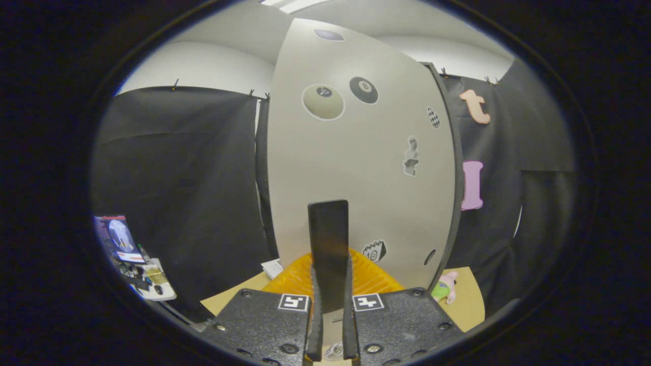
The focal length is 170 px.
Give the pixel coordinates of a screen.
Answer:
[116, 238]

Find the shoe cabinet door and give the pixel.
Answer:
(356, 162)

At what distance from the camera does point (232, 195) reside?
0.83m

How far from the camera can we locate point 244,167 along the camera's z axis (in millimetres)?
882

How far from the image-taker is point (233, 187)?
2.737 feet

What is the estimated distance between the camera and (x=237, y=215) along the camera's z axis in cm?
85.0

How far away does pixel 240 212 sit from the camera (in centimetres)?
86.4

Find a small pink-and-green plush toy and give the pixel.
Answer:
(445, 287)

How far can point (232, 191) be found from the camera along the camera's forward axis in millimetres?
828

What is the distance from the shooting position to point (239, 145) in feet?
2.78

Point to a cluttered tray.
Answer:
[153, 282]

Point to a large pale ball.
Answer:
[323,101]

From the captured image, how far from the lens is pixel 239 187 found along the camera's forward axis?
2.827 ft

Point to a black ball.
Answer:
(363, 90)
